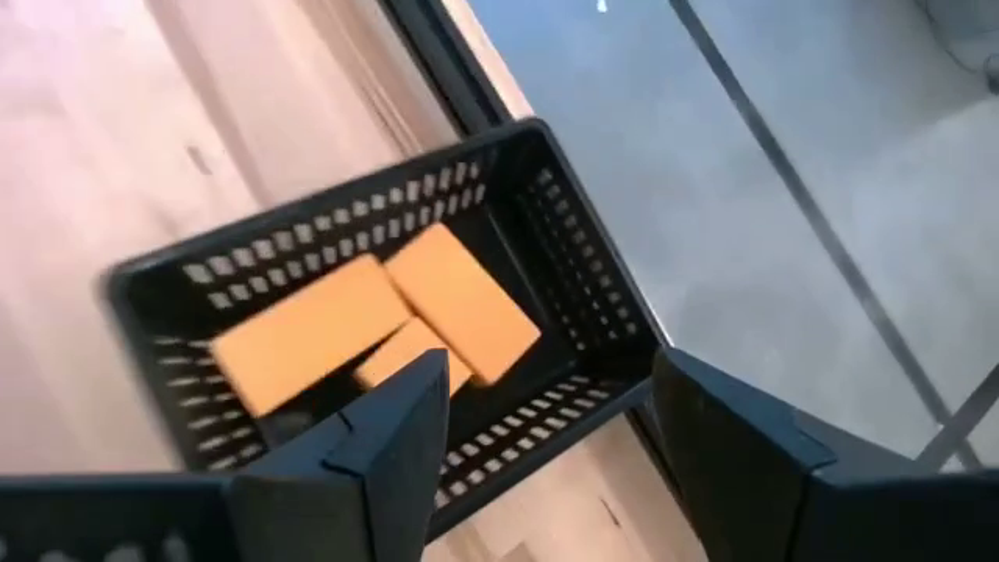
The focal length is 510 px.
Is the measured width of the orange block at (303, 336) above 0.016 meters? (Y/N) Y.
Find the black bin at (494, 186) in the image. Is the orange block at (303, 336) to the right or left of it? Left.
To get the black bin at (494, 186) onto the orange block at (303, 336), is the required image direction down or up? Down.
